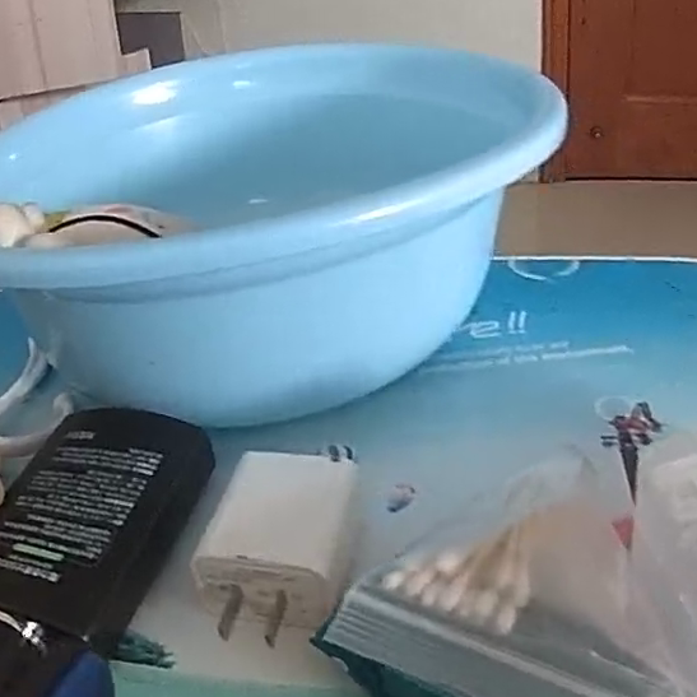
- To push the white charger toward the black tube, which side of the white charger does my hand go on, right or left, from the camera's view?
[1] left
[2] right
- [2]
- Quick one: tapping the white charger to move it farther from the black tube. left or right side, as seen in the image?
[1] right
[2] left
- [2]
